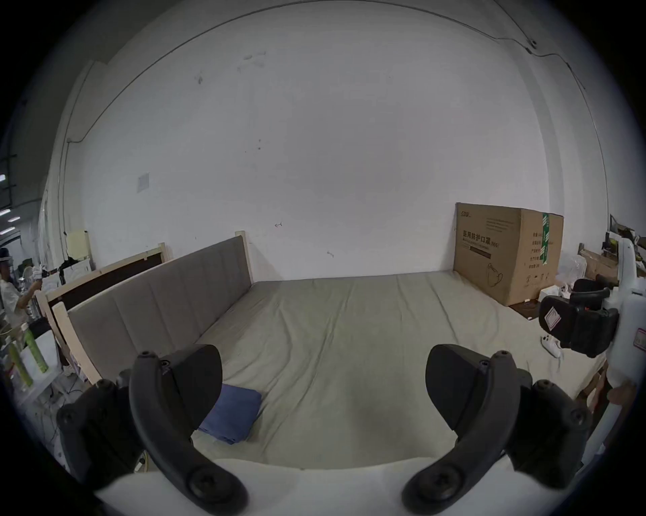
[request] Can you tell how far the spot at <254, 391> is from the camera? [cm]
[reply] Around 44.1 centimeters
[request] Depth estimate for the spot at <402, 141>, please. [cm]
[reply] Around 103.4 centimeters
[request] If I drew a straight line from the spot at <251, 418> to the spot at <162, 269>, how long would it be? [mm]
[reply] Around 582 millimeters
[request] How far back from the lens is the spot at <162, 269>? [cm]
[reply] Around 54.4 centimeters
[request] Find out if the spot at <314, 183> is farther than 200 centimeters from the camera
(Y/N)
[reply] N
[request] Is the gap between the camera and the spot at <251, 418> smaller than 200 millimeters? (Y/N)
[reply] N
